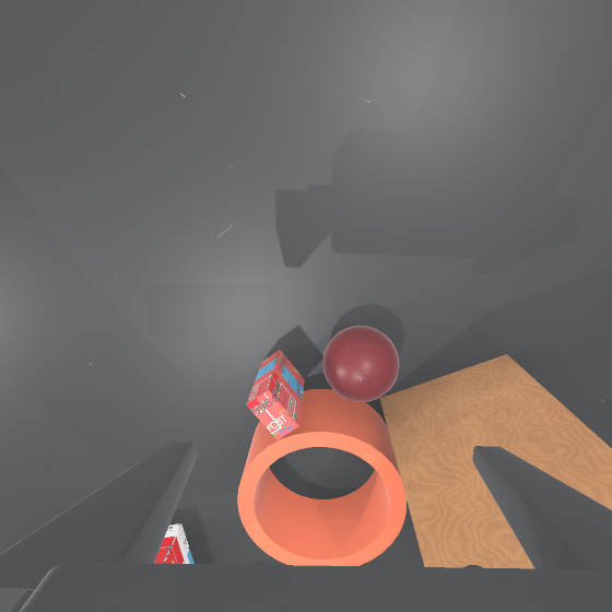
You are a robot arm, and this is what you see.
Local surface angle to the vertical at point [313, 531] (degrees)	0
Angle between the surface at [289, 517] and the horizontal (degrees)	90
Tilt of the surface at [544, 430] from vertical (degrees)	0
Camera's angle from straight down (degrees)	16
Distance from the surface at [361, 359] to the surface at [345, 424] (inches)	1.6
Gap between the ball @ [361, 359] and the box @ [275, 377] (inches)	0.7
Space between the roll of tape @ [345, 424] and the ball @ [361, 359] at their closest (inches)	0.4
